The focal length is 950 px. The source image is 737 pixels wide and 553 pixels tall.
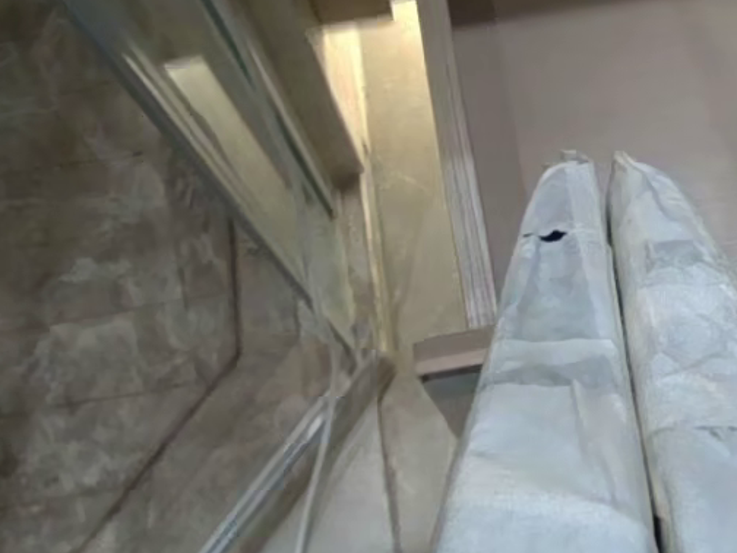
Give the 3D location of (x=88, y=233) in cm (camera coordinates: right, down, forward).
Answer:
(-25.6, -4.1, 92.2)

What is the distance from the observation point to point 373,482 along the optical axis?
2.684ft

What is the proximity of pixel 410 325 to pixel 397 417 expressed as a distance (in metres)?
0.084

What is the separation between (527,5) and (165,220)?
1.372 ft

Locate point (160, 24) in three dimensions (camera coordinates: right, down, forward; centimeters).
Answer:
(-9.3, -11.4, 43.9)

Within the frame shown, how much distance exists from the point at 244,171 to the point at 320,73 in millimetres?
202

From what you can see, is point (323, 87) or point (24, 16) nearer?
point (323, 87)

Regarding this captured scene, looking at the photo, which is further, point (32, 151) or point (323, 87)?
point (32, 151)

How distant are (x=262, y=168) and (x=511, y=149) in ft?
0.535

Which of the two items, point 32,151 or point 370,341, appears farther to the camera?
point 32,151

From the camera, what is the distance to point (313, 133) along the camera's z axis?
30.65 inches

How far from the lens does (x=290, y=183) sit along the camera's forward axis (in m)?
0.697

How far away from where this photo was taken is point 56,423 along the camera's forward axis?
850 millimetres

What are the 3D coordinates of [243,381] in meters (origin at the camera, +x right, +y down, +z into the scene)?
(-0.107, 0.089, 0.848)

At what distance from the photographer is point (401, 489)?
81.3 centimetres

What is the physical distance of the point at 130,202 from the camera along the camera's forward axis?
0.931m

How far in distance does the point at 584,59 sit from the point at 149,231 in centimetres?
45.6

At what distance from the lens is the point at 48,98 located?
3.216 feet

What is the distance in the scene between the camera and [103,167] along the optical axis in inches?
37.34

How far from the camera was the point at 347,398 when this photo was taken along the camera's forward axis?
0.813 meters

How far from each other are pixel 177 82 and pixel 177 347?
0.452 meters
